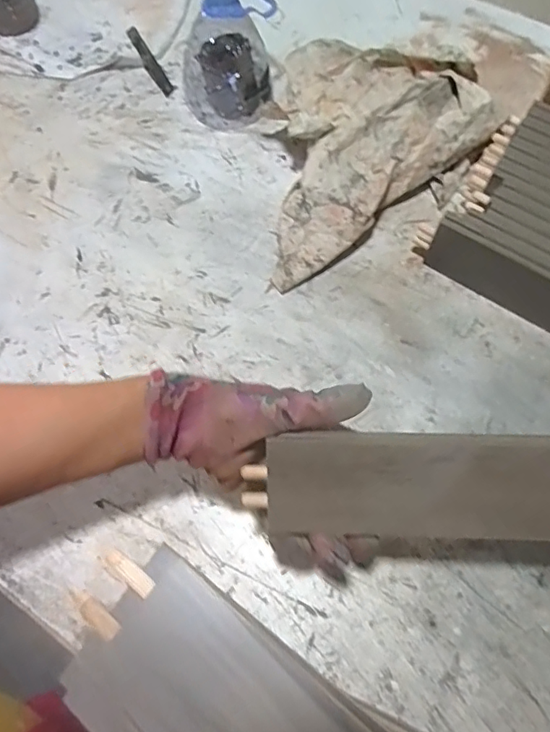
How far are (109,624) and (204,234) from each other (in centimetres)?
39.5

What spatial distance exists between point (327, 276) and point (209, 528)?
0.838ft

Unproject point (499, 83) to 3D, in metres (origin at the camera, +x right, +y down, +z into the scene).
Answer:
(0.264, -0.334, 0.611)

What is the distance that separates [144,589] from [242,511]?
21.2cm

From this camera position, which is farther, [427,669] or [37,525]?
[37,525]

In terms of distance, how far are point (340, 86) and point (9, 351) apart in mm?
419

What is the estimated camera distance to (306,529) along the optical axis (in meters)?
0.350

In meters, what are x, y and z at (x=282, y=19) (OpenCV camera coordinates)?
(0.009, -0.446, 0.659)

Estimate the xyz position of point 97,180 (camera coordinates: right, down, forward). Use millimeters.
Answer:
(-196, -205, 572)

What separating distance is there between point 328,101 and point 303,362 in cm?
27.5

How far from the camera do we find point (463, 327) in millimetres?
490

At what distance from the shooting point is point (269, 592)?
40.6 centimetres

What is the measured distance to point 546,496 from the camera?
329 mm

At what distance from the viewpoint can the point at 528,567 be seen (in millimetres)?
413

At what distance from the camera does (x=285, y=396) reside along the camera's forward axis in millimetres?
336

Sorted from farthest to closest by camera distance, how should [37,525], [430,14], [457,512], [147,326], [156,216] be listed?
[430,14] > [156,216] > [147,326] > [37,525] > [457,512]

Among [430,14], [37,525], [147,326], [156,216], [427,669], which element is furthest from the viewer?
[430,14]

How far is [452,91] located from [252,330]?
31.5 cm

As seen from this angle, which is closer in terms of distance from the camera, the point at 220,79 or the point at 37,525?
the point at 37,525

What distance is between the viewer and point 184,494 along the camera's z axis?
435mm

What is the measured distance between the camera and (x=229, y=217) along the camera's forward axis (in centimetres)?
54.1

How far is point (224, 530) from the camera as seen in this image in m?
0.425

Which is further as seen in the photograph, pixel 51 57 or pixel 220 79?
pixel 51 57
